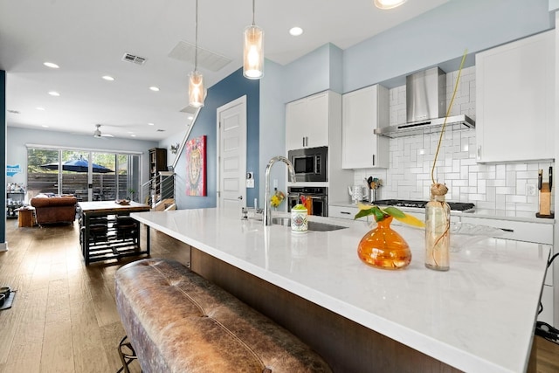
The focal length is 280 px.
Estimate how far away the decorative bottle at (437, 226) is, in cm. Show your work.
Edges: (438, 182), (436, 270)
True size: about 25.1 cm
Size in the image = sqrt((438 - 436)^2 + (270 - 182)^2) = 88 px
Distance from the camera = focal length * true size / size in the image = 280 * 25.1 / 88 = 79.9 cm
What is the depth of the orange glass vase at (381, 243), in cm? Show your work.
Edges: (377, 221), (404, 268)
True size: about 16.2 cm
Size in the image = sqrt((404 - 377)^2 + (268 - 221)^2) = 54 px
Distance from the camera = focal length * true size / size in the image = 280 * 16.2 / 54 = 84.0 cm
